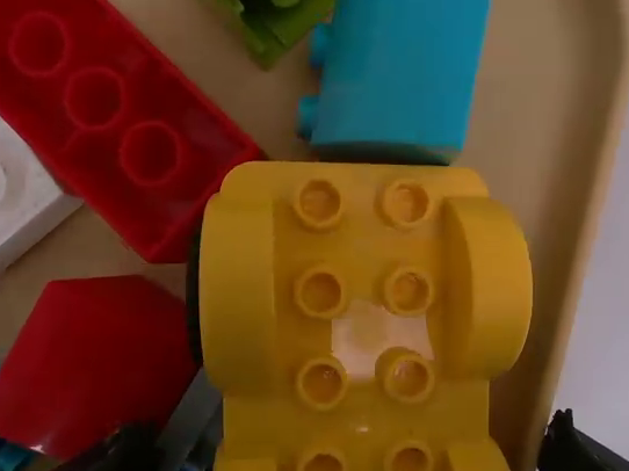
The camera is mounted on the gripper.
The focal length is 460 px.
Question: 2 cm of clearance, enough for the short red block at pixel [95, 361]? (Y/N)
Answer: N

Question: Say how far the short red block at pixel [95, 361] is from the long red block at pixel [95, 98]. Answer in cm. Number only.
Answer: 5

